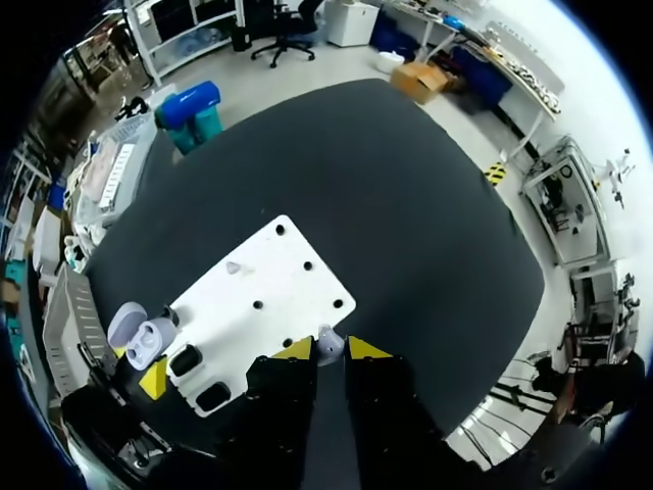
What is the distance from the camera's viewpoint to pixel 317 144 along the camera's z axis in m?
0.326

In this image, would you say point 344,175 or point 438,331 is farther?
point 344,175

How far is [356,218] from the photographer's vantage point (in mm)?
303

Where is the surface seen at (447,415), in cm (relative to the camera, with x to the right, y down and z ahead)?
(19.8, 27.2, 25.1)

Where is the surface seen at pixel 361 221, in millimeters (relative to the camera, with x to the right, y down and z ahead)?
(44, -51, 303)

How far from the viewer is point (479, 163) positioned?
4.345ft

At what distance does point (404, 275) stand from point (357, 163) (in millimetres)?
189

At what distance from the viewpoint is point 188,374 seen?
22.5 cm

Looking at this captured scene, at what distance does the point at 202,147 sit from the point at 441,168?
17.60 inches

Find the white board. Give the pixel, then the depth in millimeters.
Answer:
(274, 291), 264 millimeters

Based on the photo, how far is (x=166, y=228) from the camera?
27.5 cm

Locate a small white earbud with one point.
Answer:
[329,344]

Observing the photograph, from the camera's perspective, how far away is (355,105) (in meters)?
0.358

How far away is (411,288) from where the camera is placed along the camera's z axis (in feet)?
0.950

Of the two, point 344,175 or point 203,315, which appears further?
point 344,175

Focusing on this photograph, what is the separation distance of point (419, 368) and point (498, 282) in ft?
0.711

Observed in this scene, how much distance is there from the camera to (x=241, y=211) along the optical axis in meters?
0.291

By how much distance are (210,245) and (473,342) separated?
17.41 inches

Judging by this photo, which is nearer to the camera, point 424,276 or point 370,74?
point 424,276
